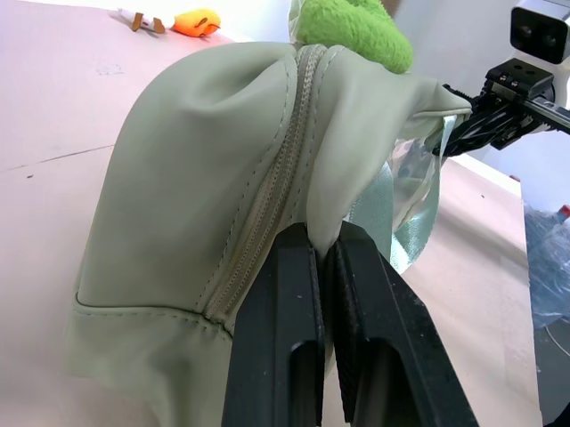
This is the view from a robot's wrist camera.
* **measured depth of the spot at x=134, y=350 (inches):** 4.6
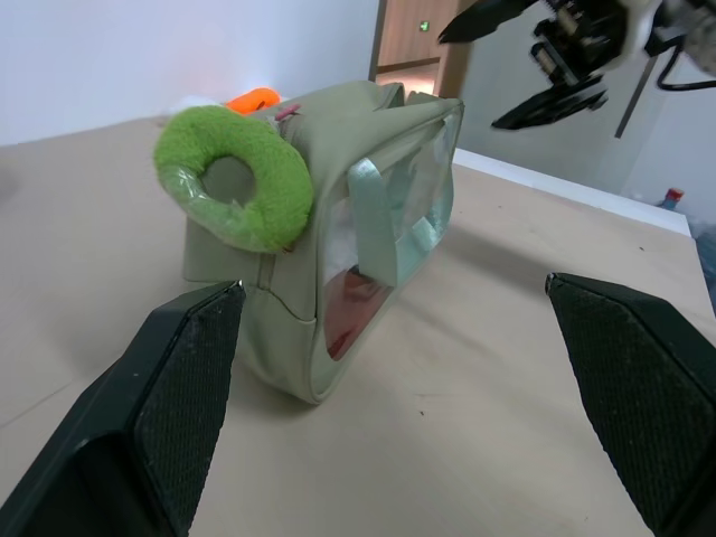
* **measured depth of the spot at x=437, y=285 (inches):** 15.7
